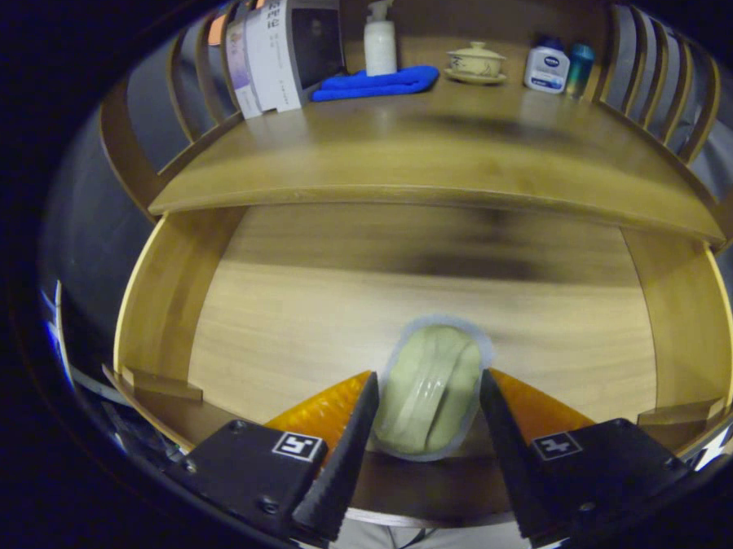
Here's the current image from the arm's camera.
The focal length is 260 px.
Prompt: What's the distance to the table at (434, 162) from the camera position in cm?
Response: Approx. 13.0 centimeters.

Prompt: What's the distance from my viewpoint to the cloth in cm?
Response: Approx. 21.6 centimeters.

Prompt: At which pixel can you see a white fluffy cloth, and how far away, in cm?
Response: Not in frame.

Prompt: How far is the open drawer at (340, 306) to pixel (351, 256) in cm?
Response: Approx. 6.0 centimeters.

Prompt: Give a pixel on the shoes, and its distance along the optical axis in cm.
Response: Not in frame.

